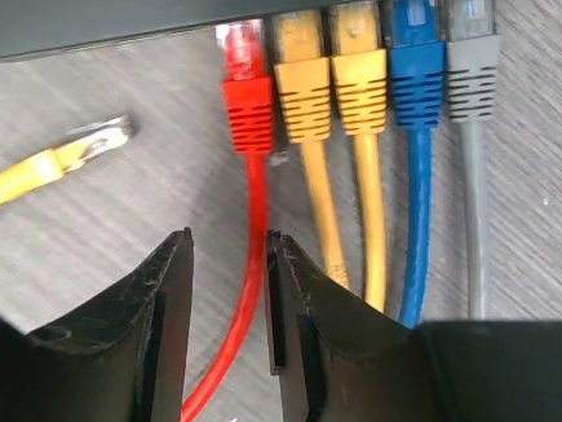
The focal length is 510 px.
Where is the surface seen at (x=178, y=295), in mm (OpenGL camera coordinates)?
(-23, -19, -112)

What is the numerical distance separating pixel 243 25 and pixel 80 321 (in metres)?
0.08

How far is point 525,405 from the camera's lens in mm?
33

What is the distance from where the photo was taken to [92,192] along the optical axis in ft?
0.52

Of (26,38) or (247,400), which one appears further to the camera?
(247,400)

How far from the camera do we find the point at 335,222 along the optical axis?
0.504 feet

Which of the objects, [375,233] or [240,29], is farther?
[375,233]

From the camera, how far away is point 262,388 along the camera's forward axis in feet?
0.59

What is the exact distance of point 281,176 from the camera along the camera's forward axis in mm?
156

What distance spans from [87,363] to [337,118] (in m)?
0.12

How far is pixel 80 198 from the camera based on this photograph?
0.16m

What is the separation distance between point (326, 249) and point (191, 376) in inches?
2.68

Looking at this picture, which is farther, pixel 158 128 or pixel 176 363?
pixel 158 128

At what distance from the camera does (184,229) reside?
156 millimetres

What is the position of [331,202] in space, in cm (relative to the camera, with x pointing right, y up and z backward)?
(1.5, 0.3, -15.1)

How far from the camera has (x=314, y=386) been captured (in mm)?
65
